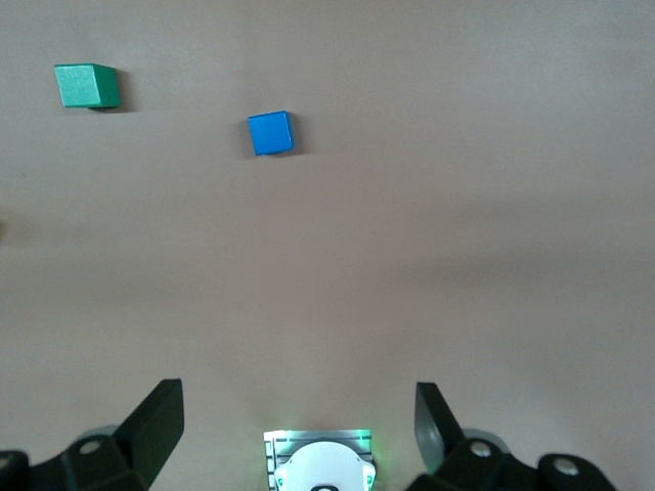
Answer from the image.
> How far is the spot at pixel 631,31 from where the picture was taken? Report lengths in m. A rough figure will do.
About 0.52 meters
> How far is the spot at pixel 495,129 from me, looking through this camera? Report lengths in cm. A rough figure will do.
About 56 centimeters
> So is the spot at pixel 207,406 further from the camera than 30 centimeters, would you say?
Yes
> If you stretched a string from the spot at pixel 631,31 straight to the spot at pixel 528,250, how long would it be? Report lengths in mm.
About 321 millimeters
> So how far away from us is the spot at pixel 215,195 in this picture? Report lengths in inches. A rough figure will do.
About 23 inches
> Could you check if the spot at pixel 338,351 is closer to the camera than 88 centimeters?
Yes
